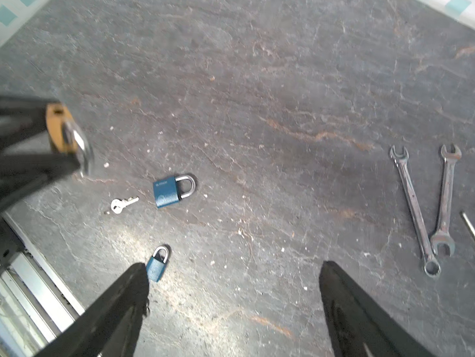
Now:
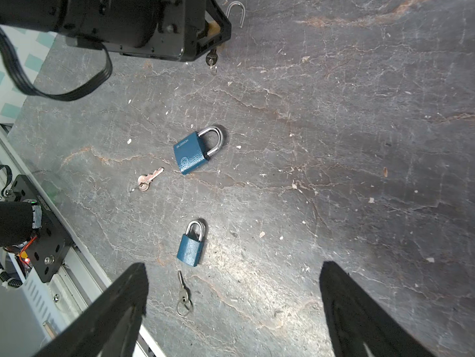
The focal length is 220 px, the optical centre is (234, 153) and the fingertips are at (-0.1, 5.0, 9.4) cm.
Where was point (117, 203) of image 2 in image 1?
[85, 218]
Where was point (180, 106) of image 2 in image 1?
[162, 149]
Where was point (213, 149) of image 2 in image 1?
[186, 193]
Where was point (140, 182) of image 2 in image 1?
[114, 205]
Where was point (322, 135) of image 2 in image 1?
[263, 202]
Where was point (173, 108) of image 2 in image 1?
[154, 149]
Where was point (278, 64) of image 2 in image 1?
[243, 142]
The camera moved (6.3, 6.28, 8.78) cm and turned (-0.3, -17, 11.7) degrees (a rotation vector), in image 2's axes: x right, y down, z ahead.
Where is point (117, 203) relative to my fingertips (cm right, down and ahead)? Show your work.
Same point in image 1: (85, 218)
Lens distortion: small
Without the rotation = (85, 218) rotated by (0.3, 17, -11.7) degrees = (179, 228)
Parallax in x = 179 − 117 = 62 px
Pixels from centre = 179 − 234 = -55 px
Depth = (focal length × move right − pixels from centre × move ahead) ÷ parallax = (220 × 6.3 − (-55) × 8.78) ÷ 62 = (1386 − (-482.9)) ÷ 62 = 1868.9 ÷ 62 = 30.1 cm
Right of the camera ≈ -16.0 cm
Down from the camera ≈ 6.4 cm
Offset = (right, down, depth) − fingertips = (-16.0, 6.4, 30.1) − (-0.1, 5.0, 9.4) = (-15.9, 1.4, 20.7) cm
Is that point where the fingertips would close? no
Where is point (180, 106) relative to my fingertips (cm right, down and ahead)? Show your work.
Same point in image 1: (162, 149)
Lens distortion: small
Without the rotation = (162, 149) rotated by (0.3, 17, -11.7) degrees = (230, 156)
Parallax in x = 230 − 180 = 50 px
Pixels from centre = 230 − 234 = -4 px
Depth = (focal length × move right − pixels from centre × move ahead) ÷ parallax = (220 × 6.3 − (-4) × 8.78) ÷ 50 = (1386 − (-35.12)) ÷ 50 = 1421.12 ÷ 50 = 28.4 cm
Right of the camera ≈ -7.0 cm
Down from the camera ≈ -5.7 cm
Offset = (right, down, depth) − fingertips = (-7.0, -5.7, 28.4) − (-0.1, 5.0, 9.4) = (-6.9, -10.7, 19.0) cm
Is that point where the fingertips would close? no
